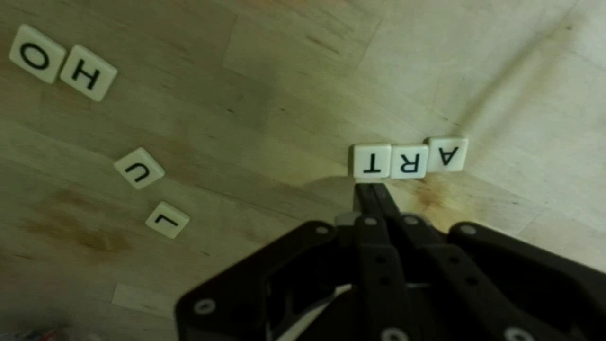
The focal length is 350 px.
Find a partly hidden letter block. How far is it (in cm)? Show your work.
Position in the image: (138, 166)
Endpoints: (127, 155), (152, 182)
Size in the image = sqrt((152 - 127)^2 + (182 - 155)^2) = 37 px
Physical size: about 1.8 cm
Distance = focal length * physical size / size in the image = 350 * 1.8 / 37 = 17.0 cm
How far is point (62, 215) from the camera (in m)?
0.201
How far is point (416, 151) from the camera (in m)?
0.175
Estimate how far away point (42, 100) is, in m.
0.166
